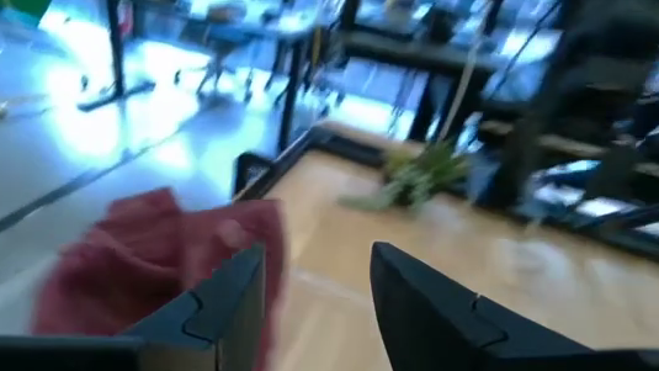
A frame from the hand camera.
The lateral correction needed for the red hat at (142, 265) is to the left.
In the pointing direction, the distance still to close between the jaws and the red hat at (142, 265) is 131 mm.
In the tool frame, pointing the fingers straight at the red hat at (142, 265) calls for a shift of 97 mm left and 80 mm down.
